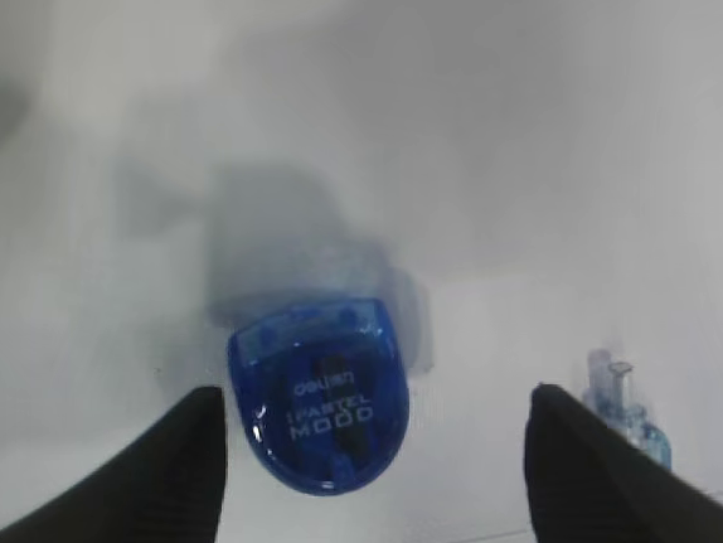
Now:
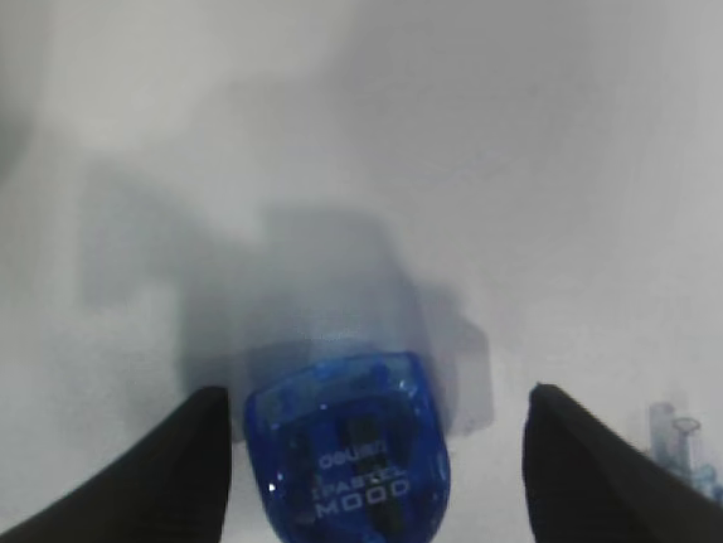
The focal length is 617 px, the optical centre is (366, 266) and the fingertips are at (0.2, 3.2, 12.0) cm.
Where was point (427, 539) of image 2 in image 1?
[388, 460]
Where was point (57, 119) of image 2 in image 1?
[54, 88]
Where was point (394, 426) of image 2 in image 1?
[361, 364]
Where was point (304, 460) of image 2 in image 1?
[280, 388]
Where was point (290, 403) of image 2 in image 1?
[268, 342]
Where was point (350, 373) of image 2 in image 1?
[322, 316]
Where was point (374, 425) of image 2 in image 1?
[343, 359]
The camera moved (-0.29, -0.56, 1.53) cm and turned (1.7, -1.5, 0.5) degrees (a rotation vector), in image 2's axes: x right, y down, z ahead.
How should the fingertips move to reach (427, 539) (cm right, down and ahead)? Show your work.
In image 1: (388, 460)
Lens distortion: small
Without the rotation = (388, 460) rotated by (-1.7, 1.5, -0.5) degrees = (406, 480)
Shift in y = 480 - 539 = -59 px
Pixels from centre = 480 - 266 = 214 px
Depth = (focal length × move down - pixels from centre × move ahead) / shift = (617 × (-0.56) - 214 × 1.53) / (-59) = (-345.52 - 327.42) / (-59) = -672.94 / (-59) = 11.4 cm
Right of the camera = (x - centre x) × depth / focal length = (427 - 366) × 11.4 / 617 = 1.1 cm
Down from the camera = (y - centre y) × depth / focal length = (539 - 266) × 11.4 / 617 = 5.0 cm
Offset = (right, down, depth) - fingertips = (1.1, 5.0, 11.4) - (0.2, 3.2, 12.0) = (0.9, 1.8, -0.6) cm
Between the fingers? maybe
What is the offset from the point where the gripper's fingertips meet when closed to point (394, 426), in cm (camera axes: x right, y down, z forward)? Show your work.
In image 1: (361, 364)
Lens distortion: small
Without the rotation = (361, 364) rotated by (-1.7, 1.5, -0.5) degrees = (378, 383)
Shift in y = 383 - 426 = -43 px
Pixels from centre = 383 - 266 = 117 px
Depth = (focal length × move down - pixels from centre × move ahead) / shift = (617 × (-0.56) - 117 × 1.53) / (-43) = (-345.52 - 179.01) / (-43) = -524.53 / (-43) = 12.2 cm
Right of the camera = (x - centre x) × depth / focal length = (394 - 366) × 12.2 / 617 = 0.6 cm
Down from the camera = (y - centre y) × depth / focal length = (426 - 266) × 12.2 / 617 = 3.2 cm
Offset = (right, down, depth) - fingertips = (0.6, 3.2, 12.2) - (0.2, 3.2, 12.0) = (0.4, 0.0, 0.2) cm
Between the fingers? yes
